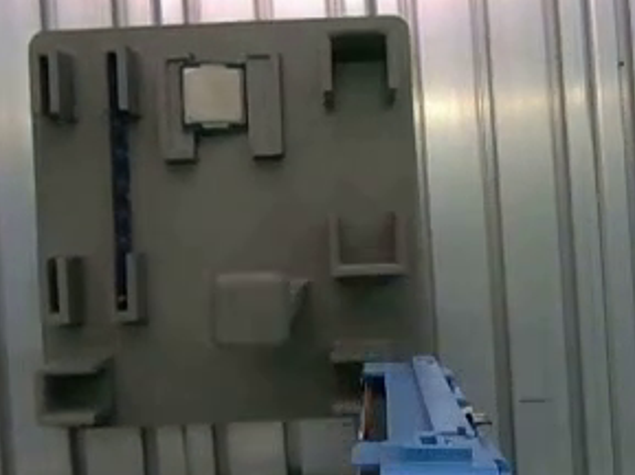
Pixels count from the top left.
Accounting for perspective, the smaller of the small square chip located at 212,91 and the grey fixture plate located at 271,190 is the small square chip.
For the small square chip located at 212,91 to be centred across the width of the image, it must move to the right.
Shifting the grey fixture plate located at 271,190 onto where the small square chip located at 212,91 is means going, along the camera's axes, 31 millimeters to the left, 52 millimeters up and 10 millimeters back.
